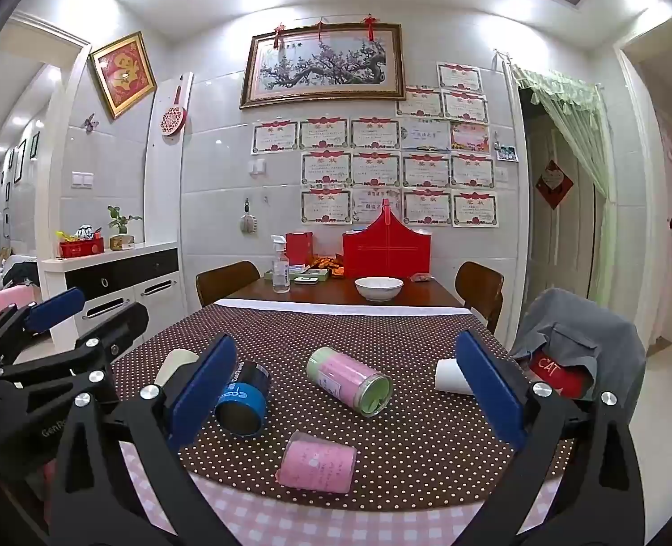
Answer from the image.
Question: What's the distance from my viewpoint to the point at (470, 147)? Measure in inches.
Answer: 51.7 in

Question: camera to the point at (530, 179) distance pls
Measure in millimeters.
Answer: 1987 mm

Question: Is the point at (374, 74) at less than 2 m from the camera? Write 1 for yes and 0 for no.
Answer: 1

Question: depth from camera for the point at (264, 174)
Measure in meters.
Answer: 1.485 m

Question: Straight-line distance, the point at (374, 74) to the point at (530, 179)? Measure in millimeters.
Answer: 1767 mm

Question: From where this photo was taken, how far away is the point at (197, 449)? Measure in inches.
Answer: 10.9 in

